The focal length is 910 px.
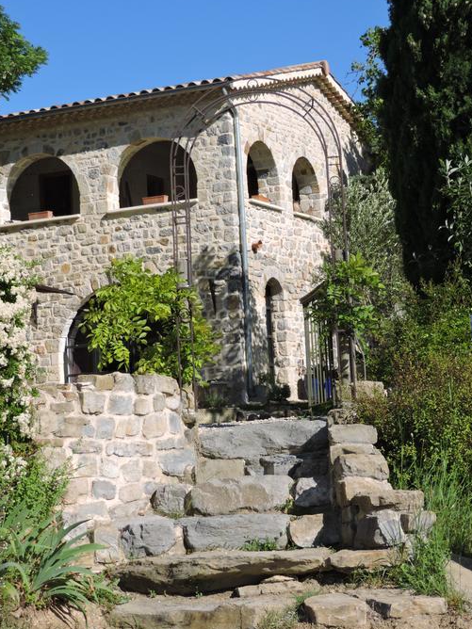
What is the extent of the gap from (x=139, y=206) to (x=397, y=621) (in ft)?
38.0

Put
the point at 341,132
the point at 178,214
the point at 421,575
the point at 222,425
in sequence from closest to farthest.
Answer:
the point at 421,575 < the point at 222,425 < the point at 178,214 < the point at 341,132

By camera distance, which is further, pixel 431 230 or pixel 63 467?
pixel 431 230

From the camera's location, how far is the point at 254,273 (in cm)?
1581

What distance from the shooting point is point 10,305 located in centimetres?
681

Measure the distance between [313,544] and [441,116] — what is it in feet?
19.2

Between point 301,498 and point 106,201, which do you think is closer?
point 301,498

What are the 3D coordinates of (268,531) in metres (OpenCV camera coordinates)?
(0.24, 1.61, 6.76)

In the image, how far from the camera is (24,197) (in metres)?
19.3

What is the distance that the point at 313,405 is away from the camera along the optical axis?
1155cm

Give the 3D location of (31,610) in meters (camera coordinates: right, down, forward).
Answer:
(-1.26, 1.82, 5.61)

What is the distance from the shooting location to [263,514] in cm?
695

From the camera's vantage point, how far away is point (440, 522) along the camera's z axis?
20.1 feet

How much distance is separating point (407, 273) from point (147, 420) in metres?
4.22

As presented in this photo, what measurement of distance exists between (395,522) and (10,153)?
1323 cm

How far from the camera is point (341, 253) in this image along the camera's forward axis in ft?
31.7

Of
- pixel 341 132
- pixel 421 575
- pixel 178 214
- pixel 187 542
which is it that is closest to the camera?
pixel 421 575

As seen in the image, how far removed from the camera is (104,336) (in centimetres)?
1032

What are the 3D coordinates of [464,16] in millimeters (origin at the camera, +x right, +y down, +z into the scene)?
(2655, -3458, 10488)

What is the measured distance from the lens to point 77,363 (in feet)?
56.5

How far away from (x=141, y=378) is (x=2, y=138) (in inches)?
421

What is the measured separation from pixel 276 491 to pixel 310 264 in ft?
34.9

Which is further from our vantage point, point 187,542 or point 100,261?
point 100,261
